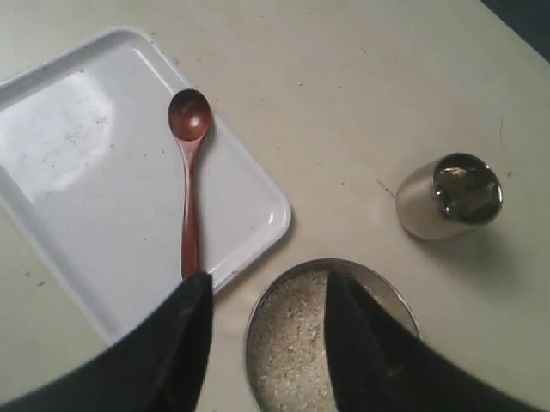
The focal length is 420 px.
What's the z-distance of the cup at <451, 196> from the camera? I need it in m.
It's about 0.385 metres away.

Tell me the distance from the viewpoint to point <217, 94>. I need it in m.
Close to 0.432 metres.

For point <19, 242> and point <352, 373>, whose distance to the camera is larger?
Point <19, 242> is the more distant one.

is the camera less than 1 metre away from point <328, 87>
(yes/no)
yes

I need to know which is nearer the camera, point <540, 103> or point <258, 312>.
Going with point <258, 312>.

